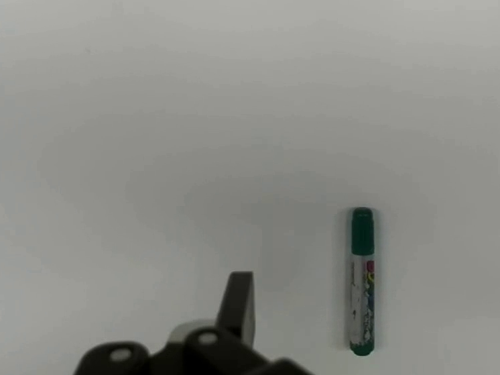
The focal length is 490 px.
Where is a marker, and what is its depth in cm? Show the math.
Position in the image: (361, 291)
Edge pixels: (361, 207), (361, 355)
Apparent size = 355 − 207 = 148 px
Actual size ≈ 11.9 cm
Depth = focal length × actual size / apparent size = 490 × 11.9 / 148 = 39.4 cm
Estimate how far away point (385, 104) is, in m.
0.347
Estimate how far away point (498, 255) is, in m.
0.385
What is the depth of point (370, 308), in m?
0.378
